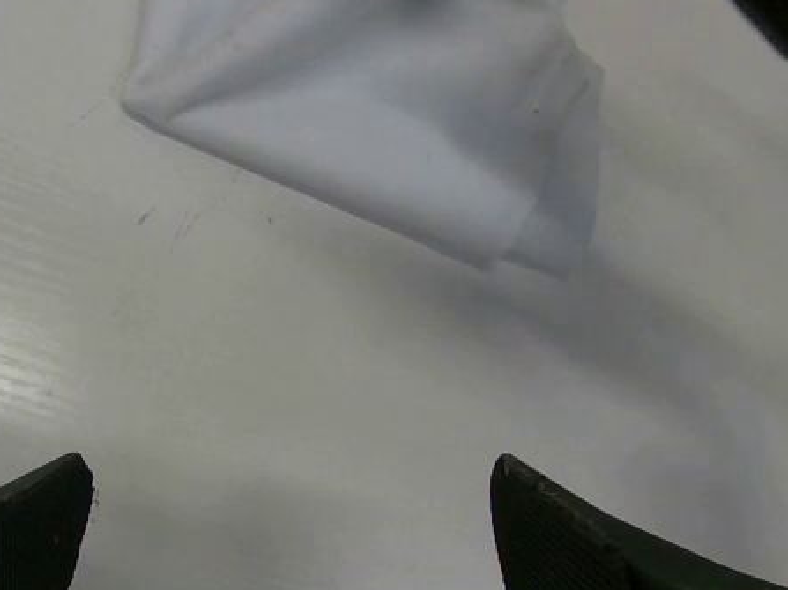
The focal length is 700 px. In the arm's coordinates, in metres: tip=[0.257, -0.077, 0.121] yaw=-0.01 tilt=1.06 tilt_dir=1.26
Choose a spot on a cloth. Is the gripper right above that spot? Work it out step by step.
Cloth: pixel (413, 90)
Going straight down, the gripper lands at: (152, 460)
Offset right in the picture ≈ 0.081 m
Offset up in the picture ≈ 0.138 m
Picture right, in the arm's axes = (cos(yaw), sin(yaw)) = (cos(-0.01), sin(-0.01)) = (1.000, -0.010)
Picture up, in the arm's axes = (-sin(yaw), cos(yaw)) = (0.010, 1.000)
Move = offset right * picture right + offset up * picture up = 0.081 * (1.000, -0.010) + 0.138 * (0.010, 1.000) = (0.082, 0.137) m
Target = tip + move = (0.257, -0.077) + (0.082, 0.137) = (0.339, 0.060) m
Length of the move = sqrt(0.082^2 + 0.137^2) = 0.160 m
Lined up (within 0.02 m)? 0.160 >= 0.02, so no
